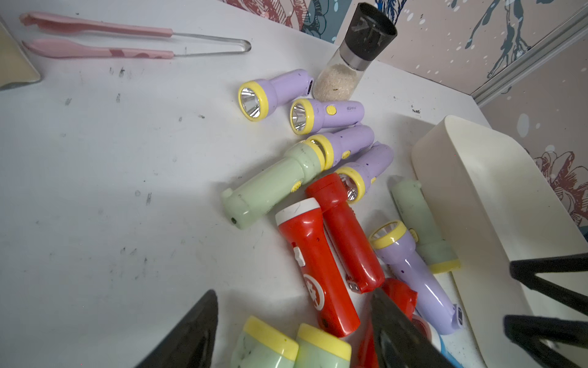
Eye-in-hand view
[INFO] fingertips to the red flashlight at (299, 220): 100 mm
